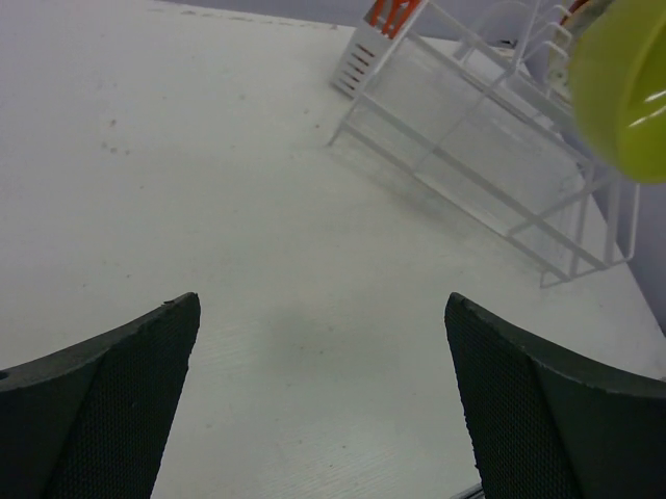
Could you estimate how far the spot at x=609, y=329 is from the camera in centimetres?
64.4 cm
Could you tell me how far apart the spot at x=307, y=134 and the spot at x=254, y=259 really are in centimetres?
20.2 cm
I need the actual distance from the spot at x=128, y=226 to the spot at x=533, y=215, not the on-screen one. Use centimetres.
46.9 cm
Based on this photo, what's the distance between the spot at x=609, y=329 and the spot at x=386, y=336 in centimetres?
40.9 cm
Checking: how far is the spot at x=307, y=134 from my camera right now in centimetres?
55.6 cm
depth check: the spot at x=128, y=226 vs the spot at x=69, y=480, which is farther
the spot at x=128, y=226
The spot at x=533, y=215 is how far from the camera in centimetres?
50.3 cm
